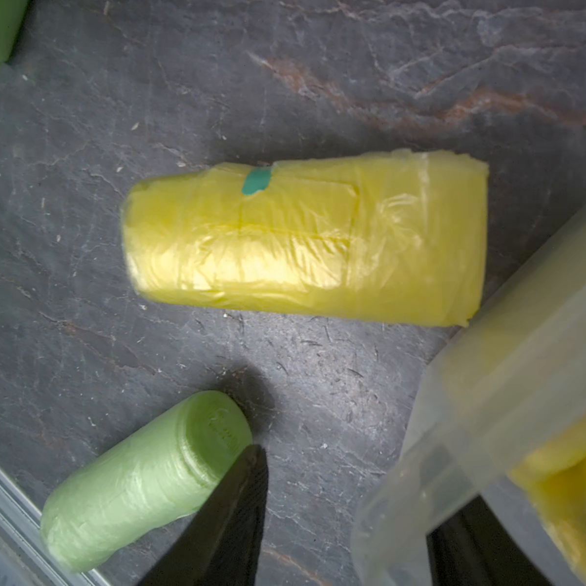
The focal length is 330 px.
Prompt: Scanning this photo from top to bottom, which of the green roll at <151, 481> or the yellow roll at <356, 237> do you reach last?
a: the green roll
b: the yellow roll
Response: a

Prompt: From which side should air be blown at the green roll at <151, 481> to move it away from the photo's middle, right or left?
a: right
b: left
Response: a

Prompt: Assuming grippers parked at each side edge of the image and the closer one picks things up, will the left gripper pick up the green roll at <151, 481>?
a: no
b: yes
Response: b

